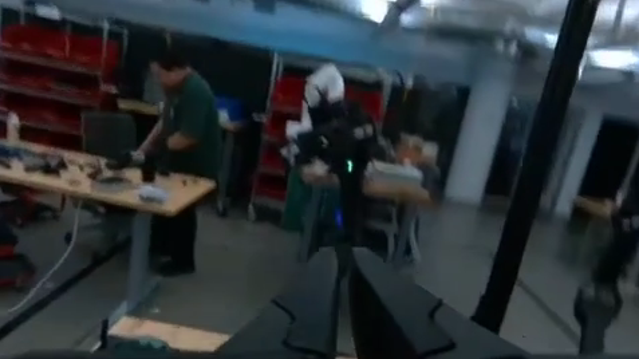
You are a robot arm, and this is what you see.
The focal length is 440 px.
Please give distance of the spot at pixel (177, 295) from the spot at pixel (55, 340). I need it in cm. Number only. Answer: 78.5
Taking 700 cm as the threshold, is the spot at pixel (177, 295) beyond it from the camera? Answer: no
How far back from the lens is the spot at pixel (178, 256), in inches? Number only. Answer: 121.1
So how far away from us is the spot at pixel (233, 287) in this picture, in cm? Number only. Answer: 306.3
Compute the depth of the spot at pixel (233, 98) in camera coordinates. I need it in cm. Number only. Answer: 451.1
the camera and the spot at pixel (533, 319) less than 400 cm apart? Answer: yes
